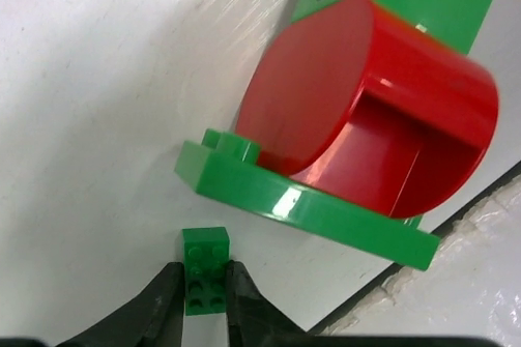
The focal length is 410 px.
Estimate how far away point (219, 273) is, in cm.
14.1
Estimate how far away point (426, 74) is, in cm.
7.3
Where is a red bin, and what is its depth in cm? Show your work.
Pixel: (393, 131)
Edges: (328, 192), (414, 27)
Size in pixels = √((414 − 328)² + (192 − 27)²) = 186 px
True size ≈ 3.6 cm
Distance from the camera = focal length × true size ÷ size in pixels = 410 × 3.6 ÷ 186 = 7.9 cm
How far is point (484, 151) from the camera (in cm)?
7.9
